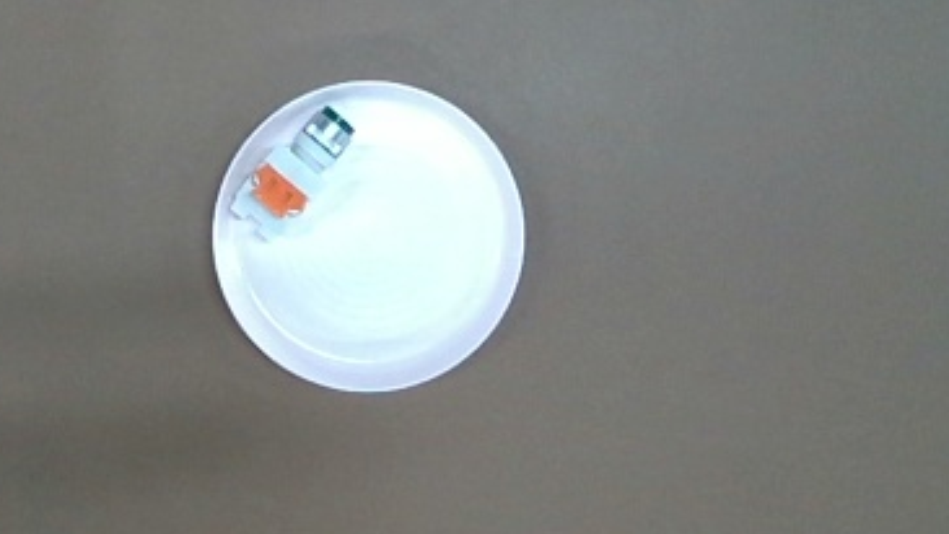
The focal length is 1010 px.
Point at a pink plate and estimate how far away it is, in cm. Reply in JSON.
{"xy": [400, 286], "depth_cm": 61.2}
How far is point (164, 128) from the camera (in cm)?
60.5
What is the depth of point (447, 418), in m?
0.622
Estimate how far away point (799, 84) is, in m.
0.607
